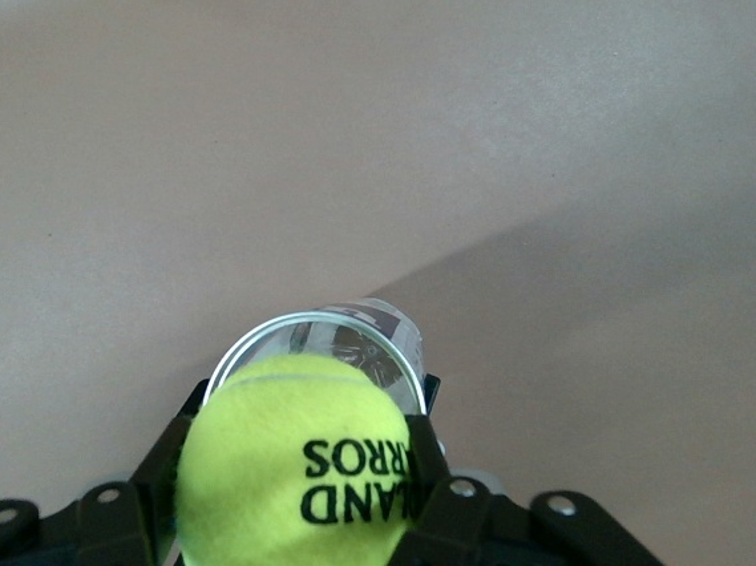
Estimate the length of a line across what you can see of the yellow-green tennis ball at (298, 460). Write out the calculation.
Physical size ≈ 5.6 cm
Edge pixels: (180, 460), (407, 460)
Apparent size = 407 − 180 = 227 px
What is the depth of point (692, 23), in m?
0.339
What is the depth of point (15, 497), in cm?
38.6
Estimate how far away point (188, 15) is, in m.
0.362
